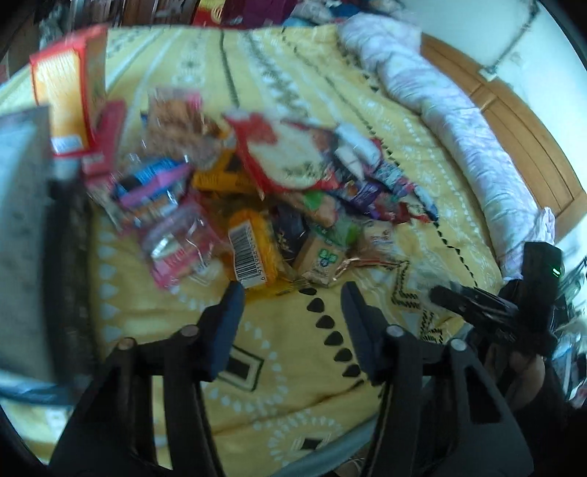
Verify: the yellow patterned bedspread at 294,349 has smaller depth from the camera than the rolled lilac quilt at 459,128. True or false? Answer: True
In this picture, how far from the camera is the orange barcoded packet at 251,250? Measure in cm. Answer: Depth: 17.5 cm.
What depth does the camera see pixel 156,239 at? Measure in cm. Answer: Around 16.0 cm.
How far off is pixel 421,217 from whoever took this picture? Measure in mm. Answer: 349 mm from the camera.
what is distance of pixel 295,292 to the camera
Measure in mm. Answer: About 202 mm.
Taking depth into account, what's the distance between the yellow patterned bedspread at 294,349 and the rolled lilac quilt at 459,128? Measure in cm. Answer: That's roughly 68.3 cm.
